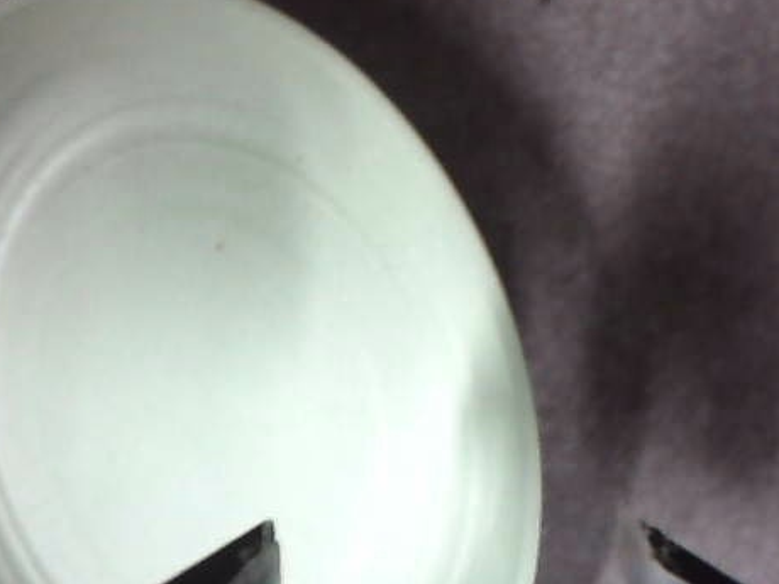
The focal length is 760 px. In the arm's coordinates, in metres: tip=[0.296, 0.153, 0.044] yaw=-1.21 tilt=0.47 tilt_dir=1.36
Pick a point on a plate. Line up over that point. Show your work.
Plate: at (207, 310)
Spot straight below the gripper: (493, 513)
Offset right in the picture ≈ -0.073 m
Offset up in the picture ≈ 0.038 m
Picture right, in the arm's axes = (cos(yaw), sin(yaw)) = (cos(-1.21), sin(-1.21)) = (0.353, -0.936)
Picture up, in the arm's axes = (-sin(yaw), cos(yaw)) = (0.936, 0.353)
Move = offset right · picture right + offset up · picture up = -0.073 · (0.353, -0.936) + 0.038 · (0.936, 0.353) = (0.010, 0.082) m
New position = tip + move = (0.296, 0.153) + (0.010, 0.082) = (0.306, 0.235) m
Length of the move = √(0.010² + 0.082²) = 0.083 m
Lined up to begin with (within 0.02 m)? 0.083 ≥ 0.02, so no
